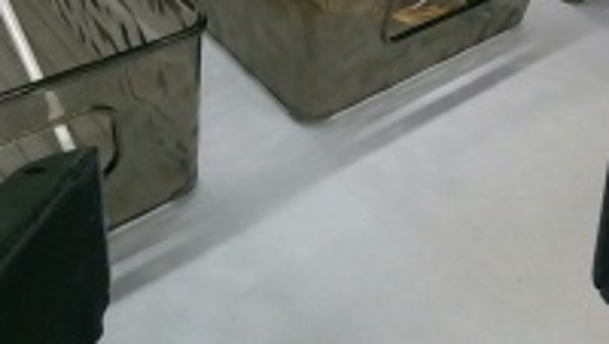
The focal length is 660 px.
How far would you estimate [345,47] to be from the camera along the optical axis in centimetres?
25.4

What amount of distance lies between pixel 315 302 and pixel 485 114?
127mm

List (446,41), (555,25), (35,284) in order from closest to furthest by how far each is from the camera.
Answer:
(35,284), (446,41), (555,25)

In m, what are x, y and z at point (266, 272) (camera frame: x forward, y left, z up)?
(0.230, 0.013, -0.034)

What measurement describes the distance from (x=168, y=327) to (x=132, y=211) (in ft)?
0.144

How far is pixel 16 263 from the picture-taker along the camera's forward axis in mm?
69

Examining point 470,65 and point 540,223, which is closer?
point 540,223

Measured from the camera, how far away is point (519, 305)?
23.1cm

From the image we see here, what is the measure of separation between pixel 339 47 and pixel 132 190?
0.308 feet

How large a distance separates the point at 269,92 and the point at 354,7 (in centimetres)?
6.5

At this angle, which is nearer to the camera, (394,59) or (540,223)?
(540,223)

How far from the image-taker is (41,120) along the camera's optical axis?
176 mm

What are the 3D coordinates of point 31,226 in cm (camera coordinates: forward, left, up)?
(7.4, 3.1, -0.6)

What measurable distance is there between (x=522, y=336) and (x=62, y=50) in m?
0.220

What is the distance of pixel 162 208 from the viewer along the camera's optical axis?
0.795 ft

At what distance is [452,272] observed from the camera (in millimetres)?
237

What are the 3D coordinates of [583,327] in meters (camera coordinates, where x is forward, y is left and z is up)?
(0.227, -0.095, -0.053)

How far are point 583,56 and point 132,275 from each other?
246mm

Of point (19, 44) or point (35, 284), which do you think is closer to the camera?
point (35, 284)

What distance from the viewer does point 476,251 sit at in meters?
0.245

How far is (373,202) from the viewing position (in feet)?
0.837

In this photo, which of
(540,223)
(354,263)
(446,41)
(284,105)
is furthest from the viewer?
(446,41)

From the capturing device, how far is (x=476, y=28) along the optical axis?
0.313 meters
